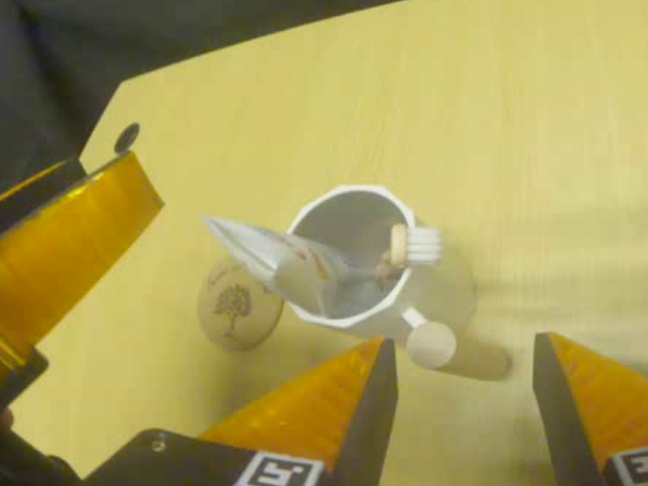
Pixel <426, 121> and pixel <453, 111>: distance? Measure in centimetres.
2.4 centimetres.

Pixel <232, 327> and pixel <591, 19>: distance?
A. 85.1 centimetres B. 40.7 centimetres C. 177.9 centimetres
B.

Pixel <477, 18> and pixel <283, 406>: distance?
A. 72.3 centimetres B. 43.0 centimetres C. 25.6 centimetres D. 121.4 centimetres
B.

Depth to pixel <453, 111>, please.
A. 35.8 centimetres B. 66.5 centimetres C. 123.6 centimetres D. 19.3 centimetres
A.

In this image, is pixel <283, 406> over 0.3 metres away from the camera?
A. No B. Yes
A.

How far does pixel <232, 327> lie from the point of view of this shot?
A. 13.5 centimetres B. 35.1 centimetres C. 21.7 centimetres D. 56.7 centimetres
B.

